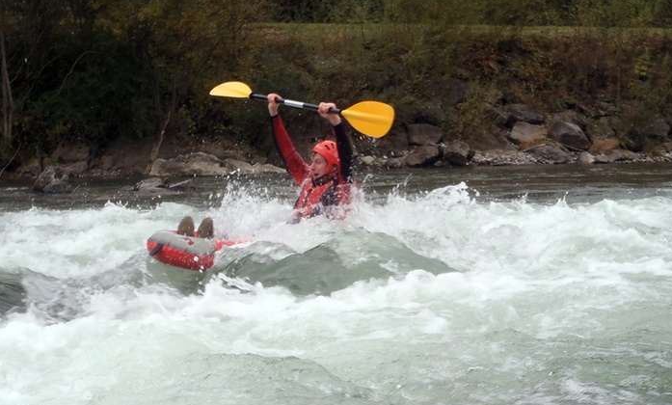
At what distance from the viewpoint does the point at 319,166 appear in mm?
6891

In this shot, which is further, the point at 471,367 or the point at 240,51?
the point at 240,51

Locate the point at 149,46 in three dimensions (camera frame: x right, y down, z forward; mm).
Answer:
(-3909, -3273, 18869)

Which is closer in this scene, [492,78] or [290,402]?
[290,402]

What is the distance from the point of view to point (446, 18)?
21535 mm

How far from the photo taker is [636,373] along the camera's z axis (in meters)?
3.76

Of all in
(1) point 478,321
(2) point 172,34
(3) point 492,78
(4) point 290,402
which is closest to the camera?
(4) point 290,402

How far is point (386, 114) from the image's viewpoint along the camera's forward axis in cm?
726

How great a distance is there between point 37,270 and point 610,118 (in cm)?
1774

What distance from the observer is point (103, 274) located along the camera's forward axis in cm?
645

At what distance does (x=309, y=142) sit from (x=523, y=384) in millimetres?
16000

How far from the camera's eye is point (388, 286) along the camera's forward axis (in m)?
5.43

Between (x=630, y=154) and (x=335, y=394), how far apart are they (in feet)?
57.4

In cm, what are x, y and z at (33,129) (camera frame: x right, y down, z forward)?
(-627, -151, 1866)

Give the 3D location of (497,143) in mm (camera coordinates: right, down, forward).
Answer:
(3685, -1349, 20250)

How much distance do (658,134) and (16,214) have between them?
1564 cm

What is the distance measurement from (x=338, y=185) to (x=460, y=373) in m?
3.18

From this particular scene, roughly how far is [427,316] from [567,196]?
23.9 feet

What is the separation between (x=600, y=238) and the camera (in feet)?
22.5

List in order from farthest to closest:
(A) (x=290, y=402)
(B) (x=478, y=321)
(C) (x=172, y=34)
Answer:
(C) (x=172, y=34), (B) (x=478, y=321), (A) (x=290, y=402)

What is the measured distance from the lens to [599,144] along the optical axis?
2017cm

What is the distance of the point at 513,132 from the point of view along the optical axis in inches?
815

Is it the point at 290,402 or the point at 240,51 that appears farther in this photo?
the point at 240,51
